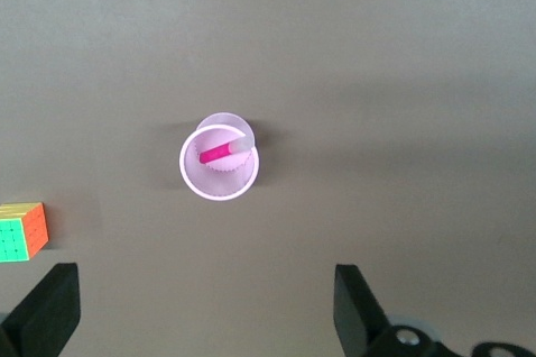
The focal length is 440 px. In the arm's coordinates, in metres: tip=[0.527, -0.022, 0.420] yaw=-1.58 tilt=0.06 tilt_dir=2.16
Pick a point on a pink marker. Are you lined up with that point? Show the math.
Pink marker: at (240, 145)
Going straight down, the gripper lands at: (243, 141)
Offset right in the picture ≈ -0.005 m
Offset up in the picture ≈ -0.008 m
Picture right, in the arm's axes = (cos(yaw), sin(yaw)) = (cos(-1.58), sin(-1.58)) = (-0.009, -1.000)
Picture up, in the arm's axes = (-sin(yaw), cos(yaw)) = (1.000, -0.009)
Move = offset right × picture right + offset up × picture up = -0.005 × (-0.009, -1.000) + (-0.008) × (1.000, -0.009) = (-0.008, 0.005) m
New position = tip + move = (0.527, -0.022) + (-0.008, 0.005) = (0.519, -0.017) m
Length of the move = √((-0.008)² + 0.005²) = 0.009 m
Lined up (within 0.02 m)? 0.009 < 0.02, so yes
